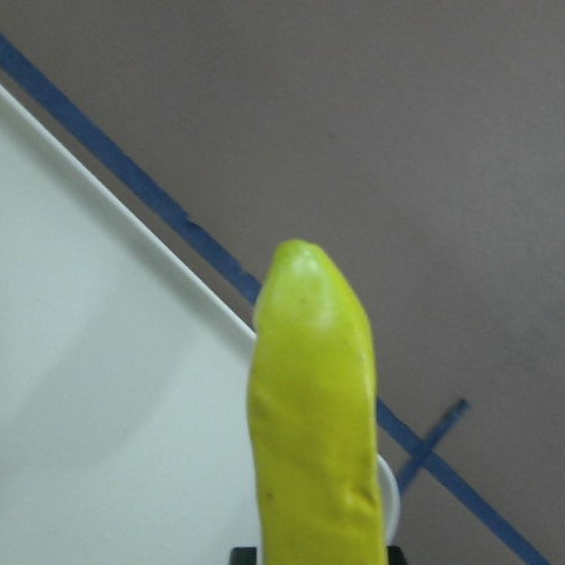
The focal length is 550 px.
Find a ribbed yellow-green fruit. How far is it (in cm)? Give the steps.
Pixel: (313, 432)
Opposite edges: (249, 408), (374, 400)
Span in pixels = sqrt((374 - 249)**2 + (408 - 400)**2) = 125 px
Real span ~ 3.5 cm
Depth = focal length * real span / span in pixels = 550 * 3.5 / 125 = 15.4 cm
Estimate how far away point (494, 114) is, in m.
0.293
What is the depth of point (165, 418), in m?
0.245
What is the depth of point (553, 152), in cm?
30.7
